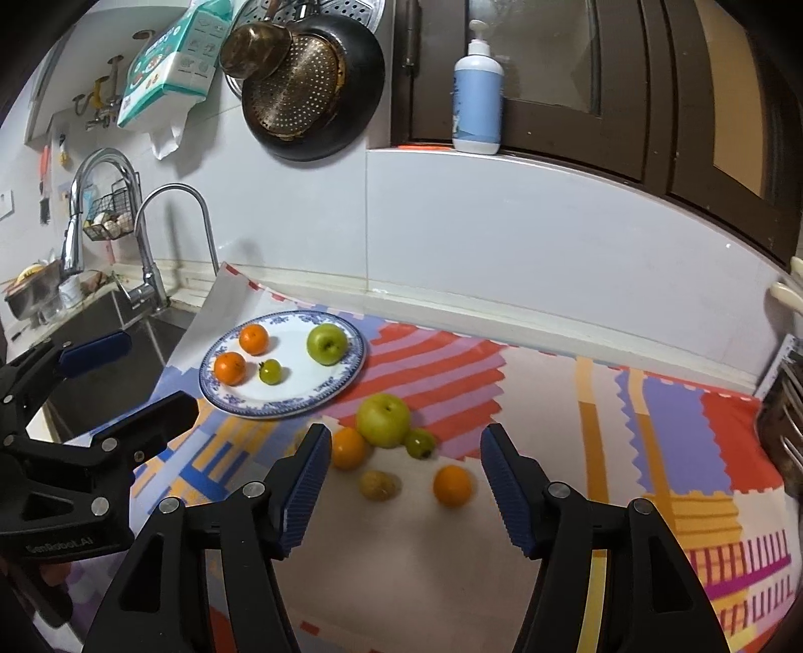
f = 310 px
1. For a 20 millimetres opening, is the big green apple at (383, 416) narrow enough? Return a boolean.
false
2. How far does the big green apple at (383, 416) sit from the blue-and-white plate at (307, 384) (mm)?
128 millimetres
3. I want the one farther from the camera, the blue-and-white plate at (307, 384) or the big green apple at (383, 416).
the blue-and-white plate
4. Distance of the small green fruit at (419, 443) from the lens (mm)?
257 millimetres
